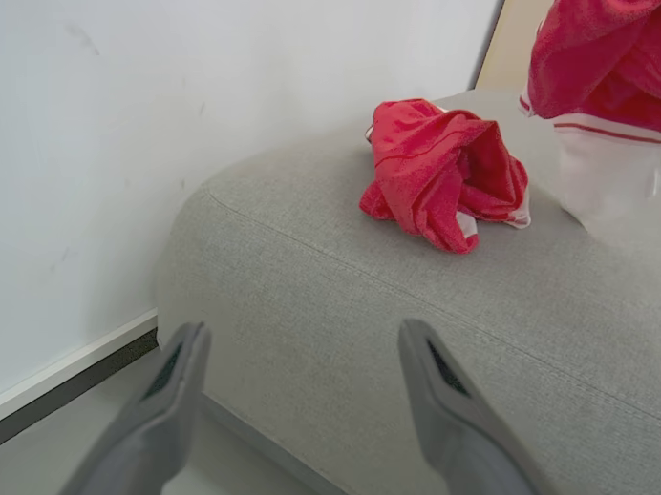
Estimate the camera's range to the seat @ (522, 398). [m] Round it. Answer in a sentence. The seat @ (522, 398) lies at roughly 0.34 m from the camera.
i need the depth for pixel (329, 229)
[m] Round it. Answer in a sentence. The camera sees pixel (329, 229) at a depth of 0.43 m.
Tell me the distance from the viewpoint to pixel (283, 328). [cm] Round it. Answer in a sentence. In this image, the depth of pixel (283, 328) is roughly 42 cm.
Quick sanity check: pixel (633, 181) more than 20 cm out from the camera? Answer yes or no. yes
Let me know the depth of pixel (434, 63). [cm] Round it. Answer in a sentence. The z-distance from the camera to pixel (434, 63) is 126 cm.
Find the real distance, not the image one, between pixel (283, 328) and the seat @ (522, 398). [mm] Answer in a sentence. The 3D distance between pixel (283, 328) and the seat @ (522, 398) comes to 201 mm.
